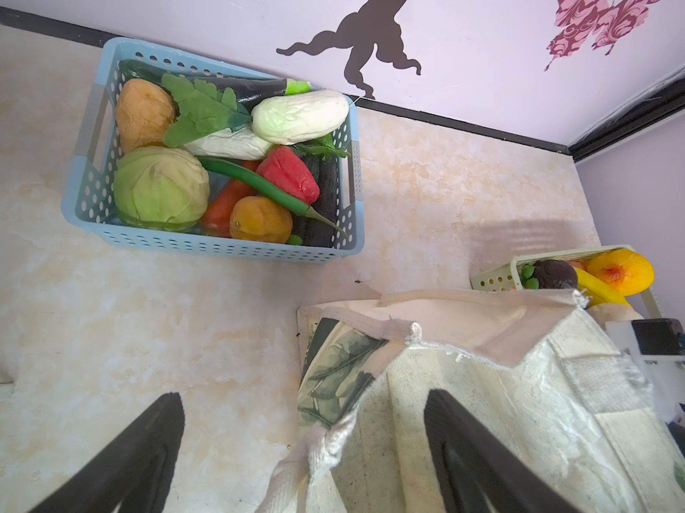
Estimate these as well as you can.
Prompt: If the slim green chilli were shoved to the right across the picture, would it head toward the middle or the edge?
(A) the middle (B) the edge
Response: A

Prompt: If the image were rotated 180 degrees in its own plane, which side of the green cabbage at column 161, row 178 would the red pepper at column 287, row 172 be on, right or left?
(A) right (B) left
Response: B

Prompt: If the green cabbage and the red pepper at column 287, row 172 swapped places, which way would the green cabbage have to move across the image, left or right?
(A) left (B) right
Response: B

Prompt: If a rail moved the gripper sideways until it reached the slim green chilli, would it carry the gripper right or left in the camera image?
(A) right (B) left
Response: B

